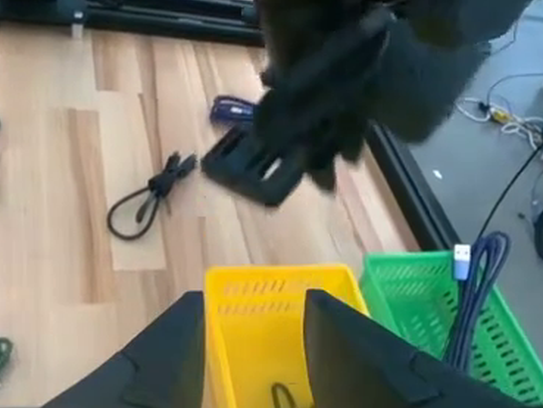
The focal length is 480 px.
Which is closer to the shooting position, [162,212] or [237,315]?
[237,315]

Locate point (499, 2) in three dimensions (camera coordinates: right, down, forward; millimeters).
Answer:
(85, -76, 196)

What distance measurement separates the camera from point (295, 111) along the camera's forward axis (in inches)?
10.53

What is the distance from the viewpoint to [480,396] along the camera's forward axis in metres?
0.064

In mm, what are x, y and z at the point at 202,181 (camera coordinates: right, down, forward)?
(-65, -20, 435)

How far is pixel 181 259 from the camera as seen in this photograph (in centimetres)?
37.5

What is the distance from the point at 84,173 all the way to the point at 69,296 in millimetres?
117

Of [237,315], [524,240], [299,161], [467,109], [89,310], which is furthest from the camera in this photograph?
[467,109]

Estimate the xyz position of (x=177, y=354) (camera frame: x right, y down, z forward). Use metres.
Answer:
(-0.014, 0.023, 0.070)

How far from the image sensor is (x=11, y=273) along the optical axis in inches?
12.42

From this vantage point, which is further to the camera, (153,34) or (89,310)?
(153,34)

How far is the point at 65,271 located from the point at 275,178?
0.179 m

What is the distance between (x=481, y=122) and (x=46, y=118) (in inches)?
93.51

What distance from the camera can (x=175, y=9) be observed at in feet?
1.894

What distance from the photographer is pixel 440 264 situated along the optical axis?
1.336 feet

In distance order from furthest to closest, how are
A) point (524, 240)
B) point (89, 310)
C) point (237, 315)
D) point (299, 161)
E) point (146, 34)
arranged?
1. point (524, 240)
2. point (146, 34)
3. point (237, 315)
4. point (89, 310)
5. point (299, 161)

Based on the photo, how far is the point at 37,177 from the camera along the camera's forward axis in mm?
372

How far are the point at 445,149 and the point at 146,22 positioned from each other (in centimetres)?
188.2

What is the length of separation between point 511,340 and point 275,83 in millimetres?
270

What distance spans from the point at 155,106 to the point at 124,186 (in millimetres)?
111

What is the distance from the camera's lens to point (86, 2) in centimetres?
49.9

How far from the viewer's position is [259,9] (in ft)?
0.833

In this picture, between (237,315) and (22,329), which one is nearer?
(22,329)
